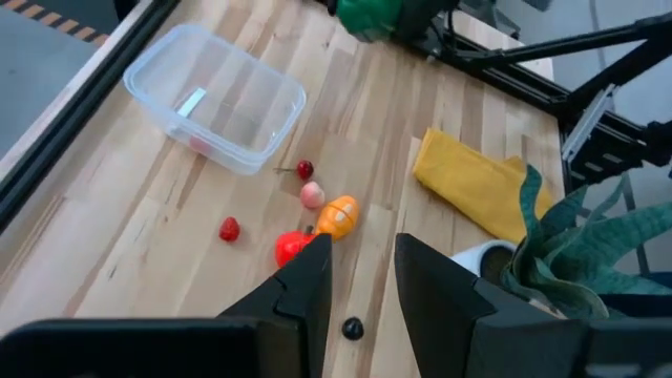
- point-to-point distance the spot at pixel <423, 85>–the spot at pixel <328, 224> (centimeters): 34
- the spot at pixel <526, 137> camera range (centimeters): 65
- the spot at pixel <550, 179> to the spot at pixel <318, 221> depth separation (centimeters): 19
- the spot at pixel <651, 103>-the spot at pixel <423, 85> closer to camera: spot at pixel <423, 85>
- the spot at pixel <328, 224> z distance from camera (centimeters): 42
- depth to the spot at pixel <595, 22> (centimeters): 277
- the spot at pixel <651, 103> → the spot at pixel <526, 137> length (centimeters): 291
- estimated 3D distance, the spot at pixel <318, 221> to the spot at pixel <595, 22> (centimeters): 349
